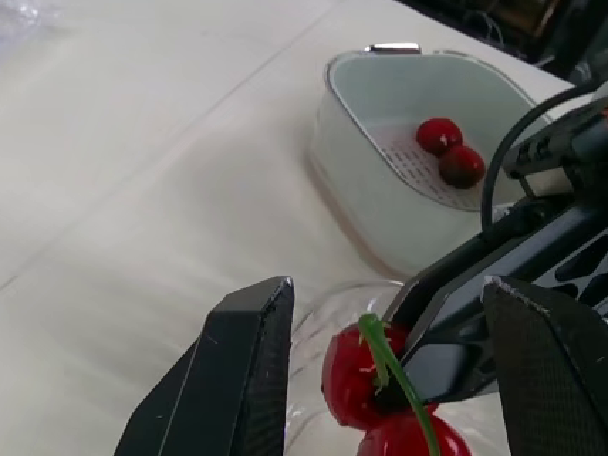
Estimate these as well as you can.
Between the curved green stem @ [389, 364] and the spot at [104, 198], the nearer to the camera turns out to be the curved green stem @ [389, 364].
Of the spot at [206, 107] and the spot at [112, 304], nearest the camera position is the spot at [112, 304].
The distance from the camera to the colander @ [372, 166] comes out to 31.0 centimetres.
In camera coordinates, the spot at [350, 232] has a depth of 36.3 centimetres.
Between the spot at [256, 362] and the spot at [382, 451], the lens is nearest to the spot at [256, 362].
